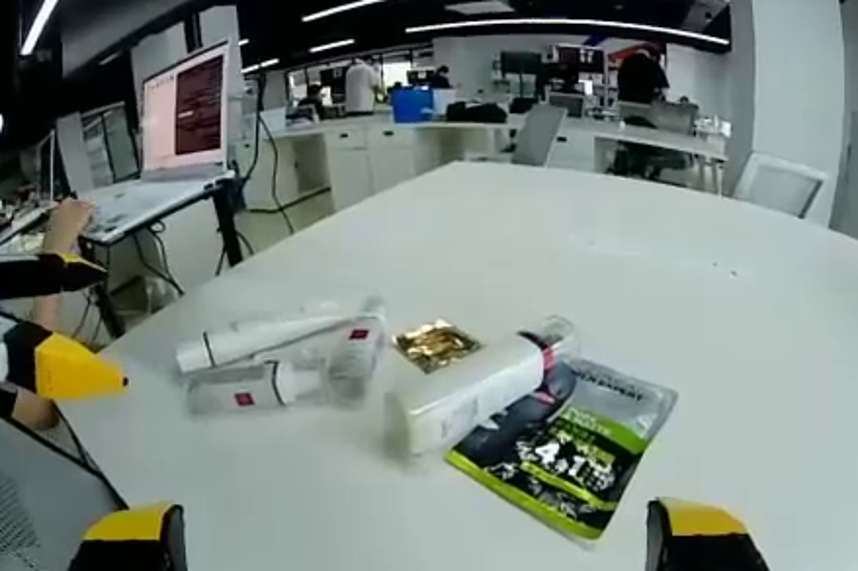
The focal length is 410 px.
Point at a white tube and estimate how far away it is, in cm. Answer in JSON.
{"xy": [432, 411], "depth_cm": 25.8}
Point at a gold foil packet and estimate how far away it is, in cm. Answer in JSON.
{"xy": [432, 345], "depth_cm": 38.1}
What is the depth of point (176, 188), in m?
0.59
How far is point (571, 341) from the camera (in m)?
0.32
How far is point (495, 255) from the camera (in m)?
0.55
